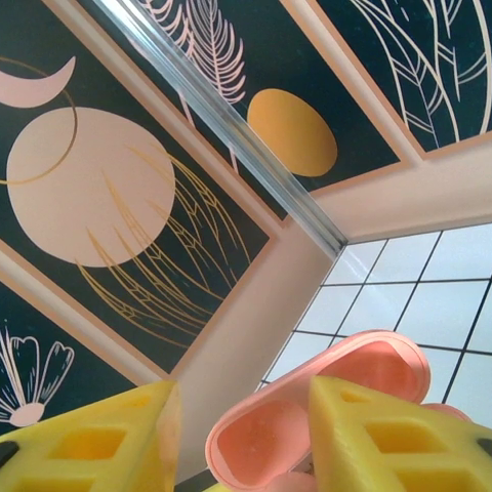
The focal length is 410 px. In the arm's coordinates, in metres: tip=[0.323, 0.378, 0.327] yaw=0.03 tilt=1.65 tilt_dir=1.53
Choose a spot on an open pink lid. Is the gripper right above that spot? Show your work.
Open pink lid: at (365, 371)
Where the gripper would land: (304, 450)
Offset right in the image: about 0.023 m
Offset up in the image: about 0.009 m
Image right, in the arm's axes = (cos(yaw), sin(yaw)) = (cos(0.03), sin(0.03)) = (1.000, 0.030)
Image up, in the arm's axes = (-sin(yaw), cos(yaw)) = (-0.030, 1.000)
Move = offset right * image right + offset up * image up = 0.023 * (1.000, 0.030) + 0.009 * (-0.030, 1.000) = (0.023, 0.010) m
New position = tip + move = (0.323, 0.378) + (0.023, 0.010) = (0.346, 0.388) m
Length of the move = sqrt(0.023^2 + 0.010^2) = 0.025 m
Lined up (within 0.02 m)? 0.025 >= 0.02, so no
